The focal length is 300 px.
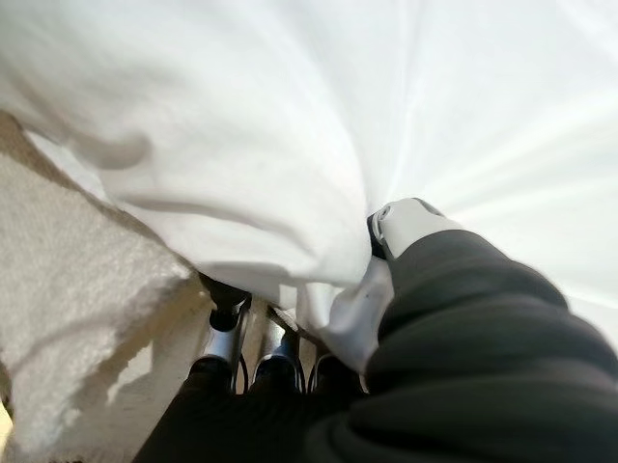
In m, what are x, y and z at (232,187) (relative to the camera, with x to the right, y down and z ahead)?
(-0.024, -0.015, 0.094)

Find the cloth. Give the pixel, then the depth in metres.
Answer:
(290,173), 0.093 metres

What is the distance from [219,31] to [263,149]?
0.120ft

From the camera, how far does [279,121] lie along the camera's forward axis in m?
0.093

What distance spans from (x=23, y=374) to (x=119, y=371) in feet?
0.205

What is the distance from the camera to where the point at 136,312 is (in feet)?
0.568

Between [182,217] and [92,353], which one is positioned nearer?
[182,217]

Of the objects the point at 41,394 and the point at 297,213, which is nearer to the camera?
the point at 297,213

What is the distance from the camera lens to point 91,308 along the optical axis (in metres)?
0.175

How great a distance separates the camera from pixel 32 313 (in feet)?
0.588

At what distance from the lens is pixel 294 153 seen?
0.093 metres

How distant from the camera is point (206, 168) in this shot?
9.6cm

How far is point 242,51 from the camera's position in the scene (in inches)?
3.62

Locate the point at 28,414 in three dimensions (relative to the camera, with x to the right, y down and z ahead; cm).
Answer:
(-17.6, 11.4, 18.6)

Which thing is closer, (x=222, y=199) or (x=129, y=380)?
(x=222, y=199)

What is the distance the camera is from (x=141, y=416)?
0.598 feet

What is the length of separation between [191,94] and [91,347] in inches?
6.69
